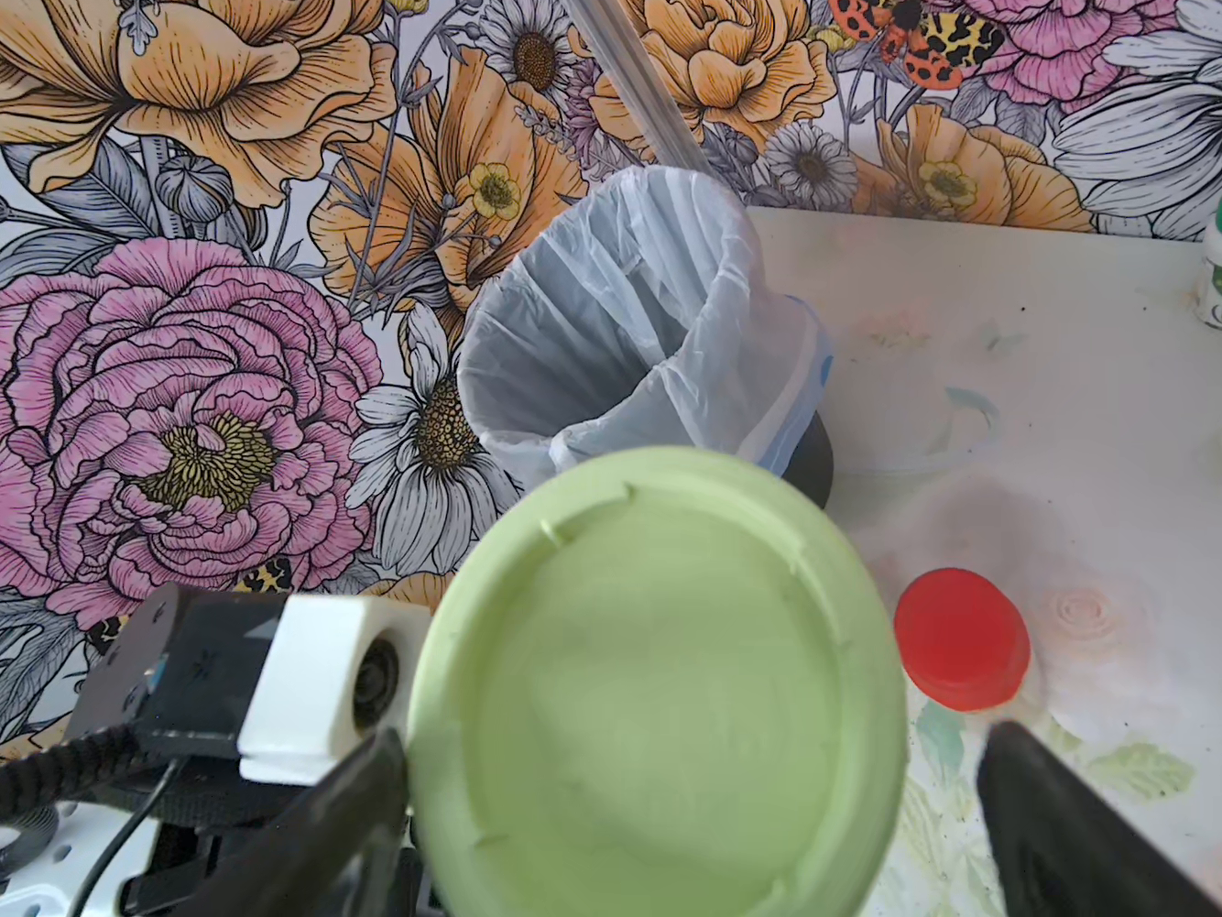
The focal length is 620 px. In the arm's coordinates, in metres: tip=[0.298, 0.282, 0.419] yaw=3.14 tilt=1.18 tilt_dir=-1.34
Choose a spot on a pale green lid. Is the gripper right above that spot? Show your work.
Pale green lid: at (659, 682)
Where the gripper would land: (697, 751)
Error right in the picture ~ -0.002 m
Error up in the picture ~ 0.008 m
Picture right, in the arm's axes = (cos(yaw), sin(yaw)) = (cos(3.14), sin(3.14)) = (-1.000, 0.002)
Picture up, in the arm's axes = (-sin(yaw), cos(yaw)) = (-0.002, -1.000)
Move = error right * picture right + error up * picture up = -0.002 * (-1.000, 0.002) + 0.008 * (-0.002, -1.000) = (0.002, -0.008) m
Target = tip + move = (0.298, 0.282) + (0.002, -0.008) = (0.300, 0.274) m
Distance to move = sqrt(0.002**2 + (-0.008)**2) = 0.008 m
Lined up (within 0.02 m)? 0.008 < 0.02, so yes
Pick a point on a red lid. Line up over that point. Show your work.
Red lid: at (962, 639)
Where the gripper would land: (697, 751)
Error right in the picture ~ 0.012 m
Error up in the picture ~ 0.092 m
Picture right, in the arm's axes = (cos(yaw), sin(yaw)) = (cos(3.14), sin(3.14)) = (-1.000, 0.002)
Picture up, in the arm's axes = (-sin(yaw), cos(yaw)) = (-0.002, -1.000)
Move = error right * picture right + error up * picture up = 0.012 * (-1.000, 0.002) + 0.092 * (-0.002, -1.000) = (-0.012, -0.092) m
Target = tip + move = (0.298, 0.282) + (-0.012, -0.092) = (0.286, 0.190) m
Distance to move = sqrt((-0.012)**2 + (-0.092)**2) = 0.093 m
Already lined up (within 0.02 m)? 0.093 >= 0.02, so no
